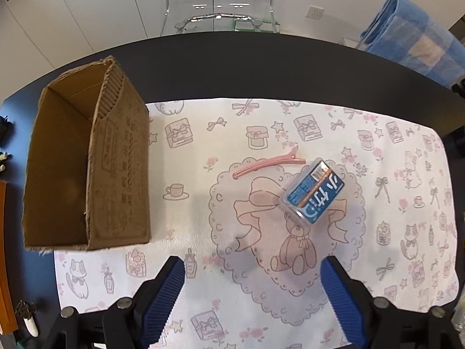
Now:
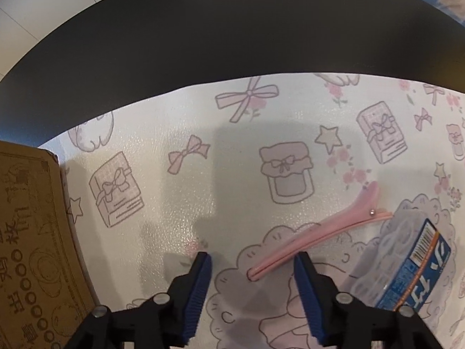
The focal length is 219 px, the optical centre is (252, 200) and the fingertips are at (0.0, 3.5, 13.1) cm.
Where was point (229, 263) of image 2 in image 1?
[225, 169]
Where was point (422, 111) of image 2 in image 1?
[337, 121]
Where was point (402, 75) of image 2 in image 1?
[331, 102]
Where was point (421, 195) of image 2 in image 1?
[330, 160]
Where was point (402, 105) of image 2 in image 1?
[324, 117]
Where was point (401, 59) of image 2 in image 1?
[331, 93]
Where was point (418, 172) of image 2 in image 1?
[329, 149]
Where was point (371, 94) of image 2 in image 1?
[305, 111]
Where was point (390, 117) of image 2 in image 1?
[313, 122]
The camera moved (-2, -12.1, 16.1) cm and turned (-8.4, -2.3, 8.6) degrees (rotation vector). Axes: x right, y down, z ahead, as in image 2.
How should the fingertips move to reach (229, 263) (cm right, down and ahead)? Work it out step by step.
Same point in image 1: (225, 169)
Lens distortion: small
With the camera's turn undone = (225, 169) rotated by (8.4, 2.3, -8.6) degrees = (226, 140)
Disparity in y = 140 - 263 = -123 px
Pixels from centre = 140 - 200 = -60 px
Depth = (focal length * move down - pixels from centre * move ahead) / disparity = (219 * (-12.1) - (-60) * 16.1) / (-123) = (-2649.9 - (-966)) / (-123) = -1683.9 / (-123) = 13.7 cm
Right of the camera ≈ -1.5 cm
Down from the camera ≈ 4.1 cm
Offset = (right, down, depth) - fingertips = (-1.5, 4.1, 13.7) - (0.0, 3.5, 13.1) = (-1.5, 0.6, 0.6) cm
Between the fingers? yes
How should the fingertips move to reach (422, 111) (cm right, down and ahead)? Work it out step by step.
Same point in image 1: (337, 121)
Lens distortion: too large to triangulate
Depth ≈ 13.8 cm
Right of the camera ≈ 15.1 cm
Down from the camera ≈ -7.9 cm
Offset = (right, down, depth) - fingertips = (15.1, -7.9, 13.8) - (0.0, 3.5, 13.1) = (15.1, -11.4, 0.7) cm
Between the fingers? no
